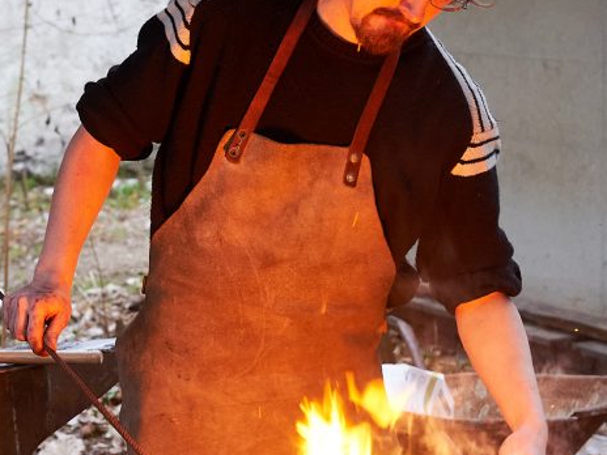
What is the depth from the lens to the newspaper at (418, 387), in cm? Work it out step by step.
Edges: (384, 386), (453, 396)
Real size parallel to the image plane ≈ 22.6 cm
Apparent size = √((453 − 384)² + (396 − 386)²) = 70 px
Focal length ≈ 1470 px
Depth = focal length × real size / apparent size = 1470 × 22.6 / 70 = 474.6 cm
